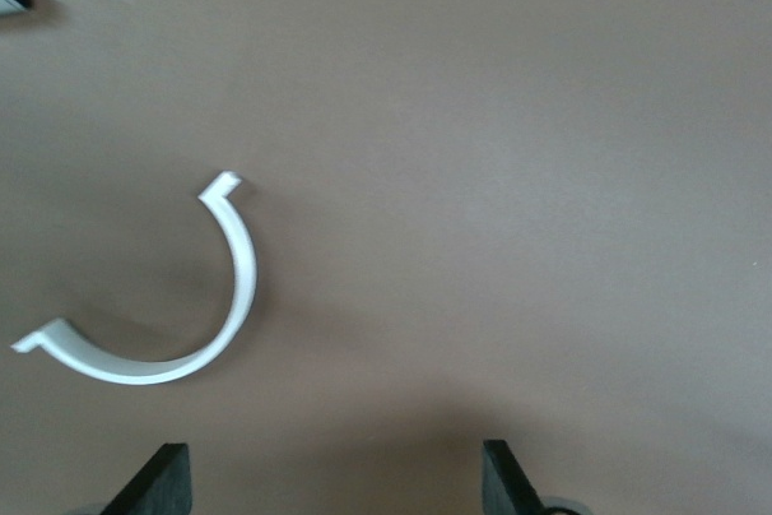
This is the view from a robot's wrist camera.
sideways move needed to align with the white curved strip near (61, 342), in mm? It's 209 mm to the left.
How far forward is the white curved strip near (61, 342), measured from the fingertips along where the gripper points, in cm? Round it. Something like 18 cm.
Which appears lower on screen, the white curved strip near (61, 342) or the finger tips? In the 2D image, the finger tips appear lower than the white curved strip near (61, 342).
